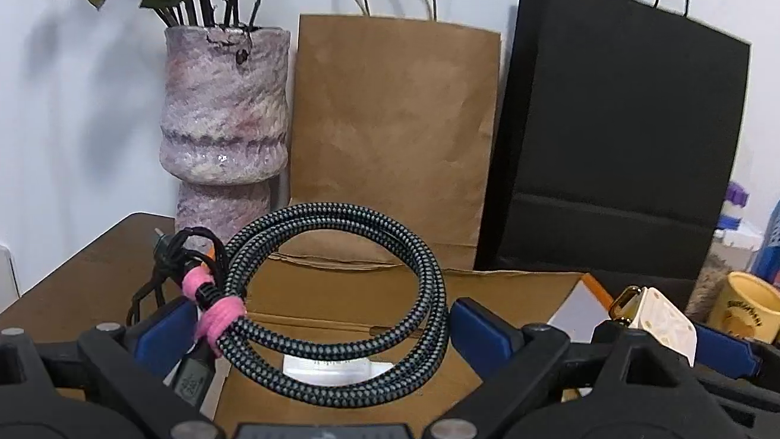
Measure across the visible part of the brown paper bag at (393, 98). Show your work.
Physical size ≈ 20.2 cm
Edge pixels: (295, 87), (494, 110)
Size in pixels = √((494 − 295)² + (110 − 87)²) = 200 px
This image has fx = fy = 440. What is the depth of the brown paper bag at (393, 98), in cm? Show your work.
Depth = focal length × physical size / size in pixels = 440 × 20.2 / 200 = 44.4 cm
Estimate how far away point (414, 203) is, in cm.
43.0
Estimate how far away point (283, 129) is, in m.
0.436
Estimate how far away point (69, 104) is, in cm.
55.7
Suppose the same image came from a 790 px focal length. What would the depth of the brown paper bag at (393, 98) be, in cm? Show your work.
Depth = focal length × physical size / size in pixels = 790 × 20.2 / 200 = 79.8 cm
